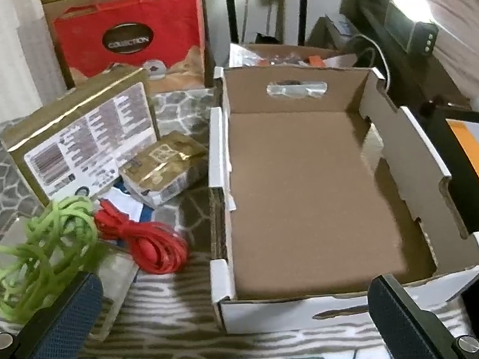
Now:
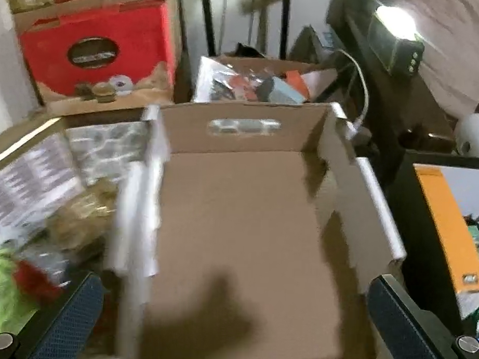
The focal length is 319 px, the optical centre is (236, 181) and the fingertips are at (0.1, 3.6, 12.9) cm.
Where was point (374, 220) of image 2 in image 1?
[423, 152]
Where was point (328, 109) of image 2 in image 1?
[368, 73]
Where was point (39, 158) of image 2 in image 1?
[123, 104]
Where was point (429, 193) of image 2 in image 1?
[460, 139]
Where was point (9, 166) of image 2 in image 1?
[95, 109]
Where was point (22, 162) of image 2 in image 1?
[108, 106]
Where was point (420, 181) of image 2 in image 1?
[452, 130]
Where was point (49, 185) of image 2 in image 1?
[127, 133]
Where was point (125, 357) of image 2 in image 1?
[231, 270]
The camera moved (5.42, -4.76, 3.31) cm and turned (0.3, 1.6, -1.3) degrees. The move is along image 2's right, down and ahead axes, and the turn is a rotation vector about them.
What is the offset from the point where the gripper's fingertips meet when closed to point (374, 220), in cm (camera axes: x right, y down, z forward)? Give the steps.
Same point in image 1: (423, 152)
Lens distortion: too large to triangulate
Estimated depth ≈ 21.0 cm
Right of the camera ≈ 9.8 cm
Down from the camera ≈ 2.8 cm
From the fingertips = (right, down, depth) - fingertips = (9.8, 2.8, 21.0) - (0.1, 3.6, 12.9) = (9.7, -0.8, 8.1) cm
Between the fingers? no
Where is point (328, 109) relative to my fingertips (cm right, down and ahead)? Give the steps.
Same point in image 1: (368, 73)
Lens distortion: too large to triangulate
Estimated depth ≈ 29.9 cm
Right of the camera ≈ 9.0 cm
Down from the camera ≈ -7.0 cm
From the fingertips = (right, down, depth) - fingertips = (9.0, -7.0, 29.9) - (0.1, 3.6, 12.9) = (8.9, -10.6, 17.0) cm
Between the fingers? no
